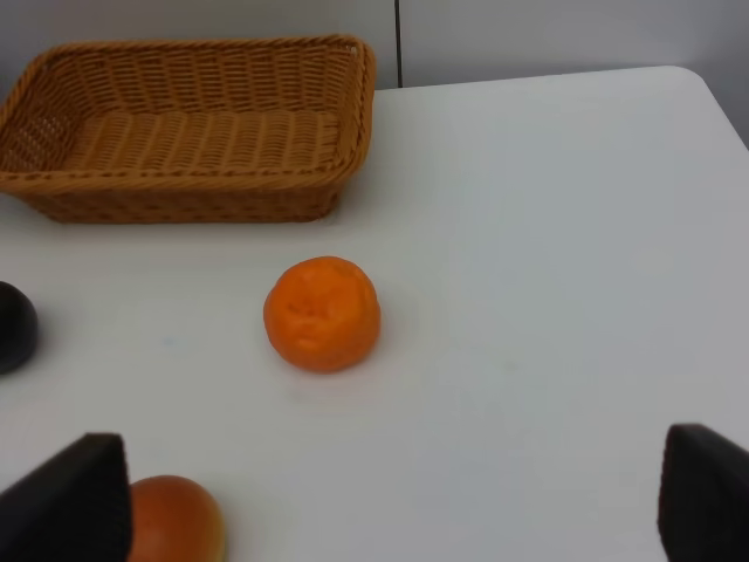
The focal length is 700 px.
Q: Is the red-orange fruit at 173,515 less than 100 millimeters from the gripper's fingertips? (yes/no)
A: no
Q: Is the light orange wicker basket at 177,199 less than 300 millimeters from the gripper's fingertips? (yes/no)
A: no
